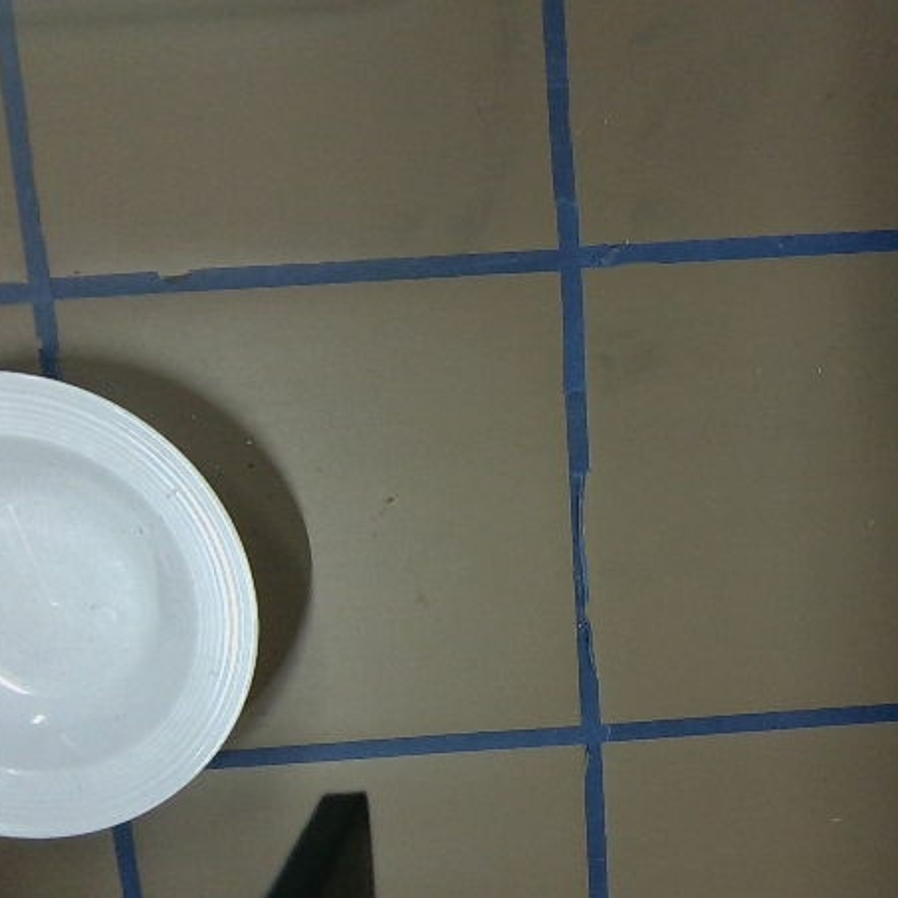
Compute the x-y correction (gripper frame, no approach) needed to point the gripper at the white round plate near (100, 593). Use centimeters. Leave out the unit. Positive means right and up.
(-24.3, -3.1)
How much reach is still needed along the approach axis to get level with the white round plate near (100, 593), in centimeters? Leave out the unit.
28.3
